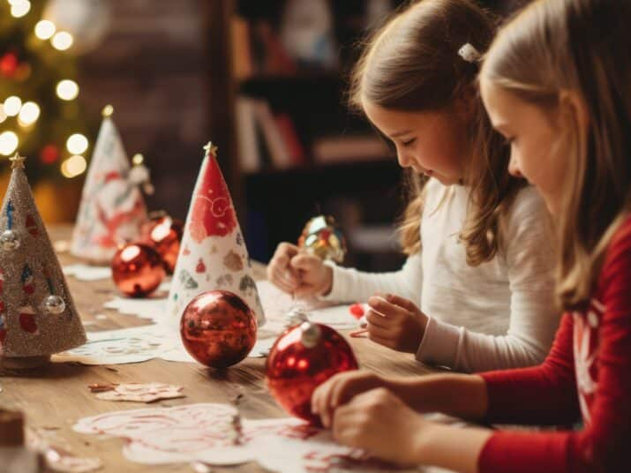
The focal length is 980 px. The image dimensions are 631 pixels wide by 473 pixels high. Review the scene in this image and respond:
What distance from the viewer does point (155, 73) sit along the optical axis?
161 inches

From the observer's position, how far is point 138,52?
4057 millimetres

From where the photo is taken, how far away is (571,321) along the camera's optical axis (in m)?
1.16

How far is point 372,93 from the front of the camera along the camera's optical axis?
152 cm

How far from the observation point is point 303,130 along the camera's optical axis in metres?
4.25

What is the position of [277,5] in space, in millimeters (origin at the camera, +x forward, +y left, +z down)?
(4090, 159, -967)

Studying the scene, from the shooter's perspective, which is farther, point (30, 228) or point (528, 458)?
point (30, 228)

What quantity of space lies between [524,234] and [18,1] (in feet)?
7.68

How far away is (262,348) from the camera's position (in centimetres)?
142

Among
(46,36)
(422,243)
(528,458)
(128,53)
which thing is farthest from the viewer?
(128,53)

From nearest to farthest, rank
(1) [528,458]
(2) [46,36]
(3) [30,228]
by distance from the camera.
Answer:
1. (1) [528,458]
2. (3) [30,228]
3. (2) [46,36]

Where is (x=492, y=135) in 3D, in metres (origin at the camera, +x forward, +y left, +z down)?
(1.47, -0.26, -0.15)

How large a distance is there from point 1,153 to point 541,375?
2583 mm

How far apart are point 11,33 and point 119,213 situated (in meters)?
1.41

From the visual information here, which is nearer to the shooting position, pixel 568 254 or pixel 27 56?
pixel 568 254

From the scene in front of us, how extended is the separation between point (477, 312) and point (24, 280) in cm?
69

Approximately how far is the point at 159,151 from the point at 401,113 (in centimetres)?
275

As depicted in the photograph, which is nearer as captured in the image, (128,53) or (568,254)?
(568,254)

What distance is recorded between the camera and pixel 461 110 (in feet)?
4.95

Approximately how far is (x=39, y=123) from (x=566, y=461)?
278cm

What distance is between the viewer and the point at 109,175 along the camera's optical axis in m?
2.15

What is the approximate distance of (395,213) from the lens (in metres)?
4.40

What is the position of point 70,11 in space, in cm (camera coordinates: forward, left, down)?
(385, 98, -90)
